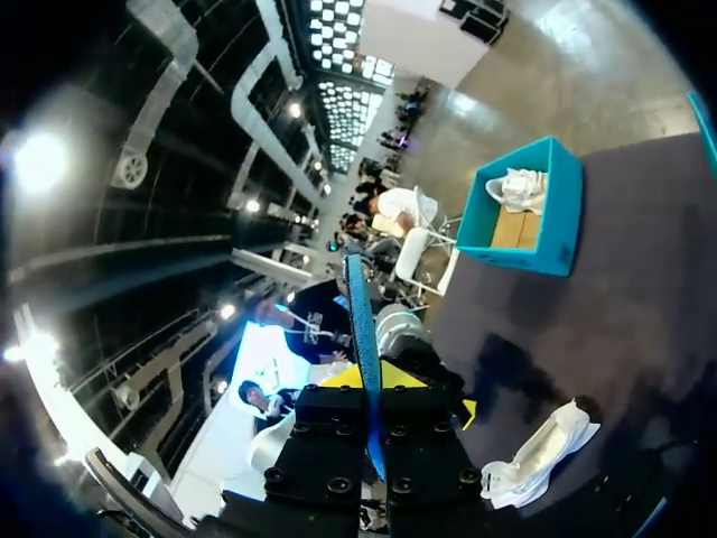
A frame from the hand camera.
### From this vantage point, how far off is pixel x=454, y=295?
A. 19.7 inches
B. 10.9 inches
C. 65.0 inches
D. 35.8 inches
D

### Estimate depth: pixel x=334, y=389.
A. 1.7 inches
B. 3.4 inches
B

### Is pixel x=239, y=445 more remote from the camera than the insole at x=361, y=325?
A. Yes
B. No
A

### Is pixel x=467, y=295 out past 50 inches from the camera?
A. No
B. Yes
A

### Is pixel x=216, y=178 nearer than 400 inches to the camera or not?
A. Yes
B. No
A

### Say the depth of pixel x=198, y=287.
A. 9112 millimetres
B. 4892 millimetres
B

